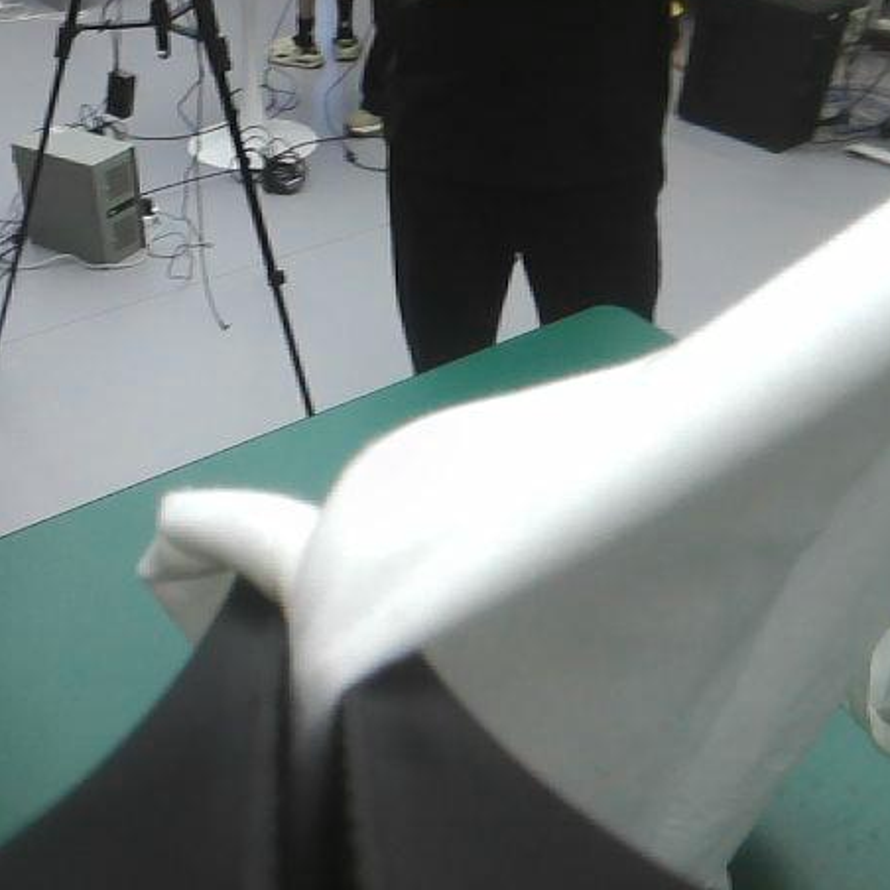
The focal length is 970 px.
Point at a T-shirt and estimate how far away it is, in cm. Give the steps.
Location: (532, 73)
Edge pixels: (392, 72), (668, 72)
Apparent size = 668 - 392 = 276 px
True size ~ 34.7 cm
Distance = focal length * true size / apparent size = 970 * 34.7 / 276 = 122.0 cm
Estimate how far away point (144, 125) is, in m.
3.666
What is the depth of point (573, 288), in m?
1.393
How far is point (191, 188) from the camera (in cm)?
329.4
